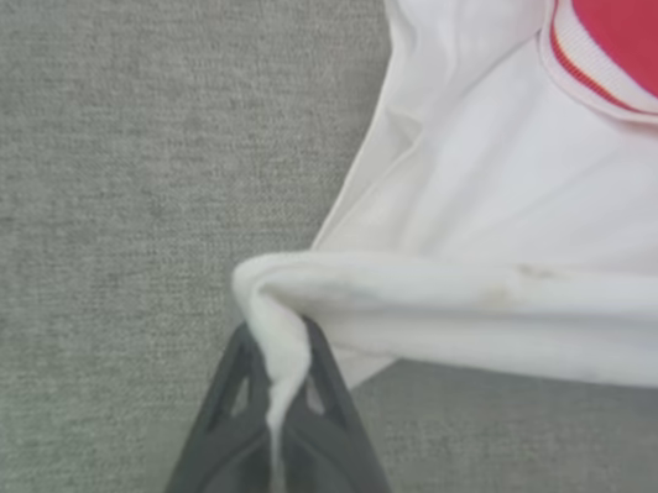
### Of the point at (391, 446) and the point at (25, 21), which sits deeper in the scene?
point at (25, 21)

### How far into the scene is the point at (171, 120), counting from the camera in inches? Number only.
5.7

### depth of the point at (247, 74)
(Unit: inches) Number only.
6.0

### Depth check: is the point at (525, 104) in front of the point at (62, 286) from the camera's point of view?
Nope.

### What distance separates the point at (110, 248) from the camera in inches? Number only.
5.1

